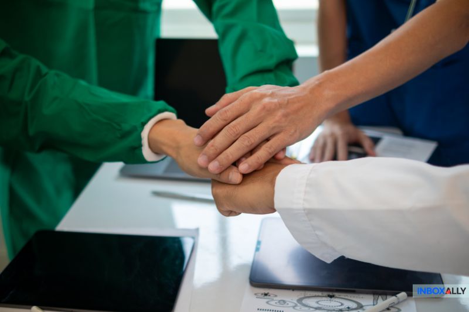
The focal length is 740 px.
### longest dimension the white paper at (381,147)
about 9.8 inches

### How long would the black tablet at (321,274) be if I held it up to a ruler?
about 9.5 inches

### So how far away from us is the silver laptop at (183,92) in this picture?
about 51.9 inches

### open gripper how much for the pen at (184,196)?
about 0.4 inches

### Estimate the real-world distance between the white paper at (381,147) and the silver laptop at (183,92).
about 14.1 inches

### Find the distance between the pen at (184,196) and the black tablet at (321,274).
about 11.2 inches

